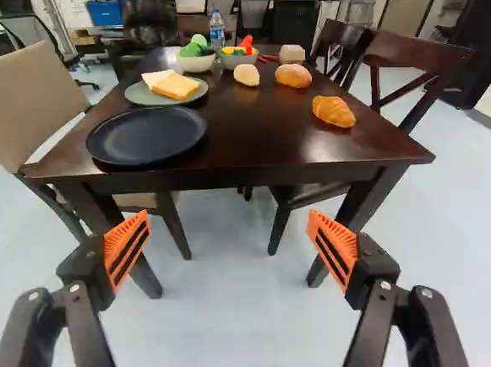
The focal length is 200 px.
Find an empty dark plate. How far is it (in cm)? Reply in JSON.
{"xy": [145, 134], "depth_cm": 44.0}
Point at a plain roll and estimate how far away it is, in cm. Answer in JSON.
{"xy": [293, 76], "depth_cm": 66.1}
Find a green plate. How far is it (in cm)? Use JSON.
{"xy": [140, 93], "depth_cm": 60.3}
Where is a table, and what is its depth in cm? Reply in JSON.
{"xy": [288, 148], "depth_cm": 41.1}
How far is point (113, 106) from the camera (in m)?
0.554
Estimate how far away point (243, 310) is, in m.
0.764
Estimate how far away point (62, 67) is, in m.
0.780
